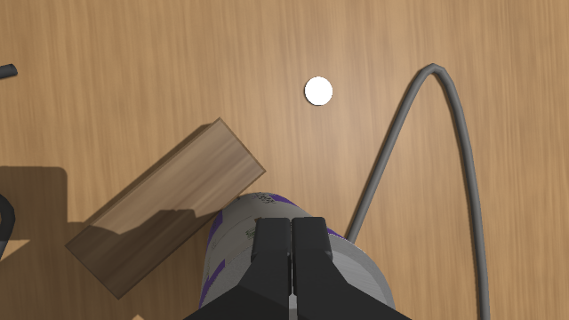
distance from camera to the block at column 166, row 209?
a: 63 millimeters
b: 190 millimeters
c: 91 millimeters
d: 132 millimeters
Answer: b
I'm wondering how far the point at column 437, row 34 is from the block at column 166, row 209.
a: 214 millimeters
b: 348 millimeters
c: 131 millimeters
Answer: a
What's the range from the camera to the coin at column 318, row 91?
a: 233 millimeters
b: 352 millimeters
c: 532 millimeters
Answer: a
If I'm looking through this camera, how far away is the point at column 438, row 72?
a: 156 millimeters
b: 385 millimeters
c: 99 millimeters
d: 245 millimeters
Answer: d
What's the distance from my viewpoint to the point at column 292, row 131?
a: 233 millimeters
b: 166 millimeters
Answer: a
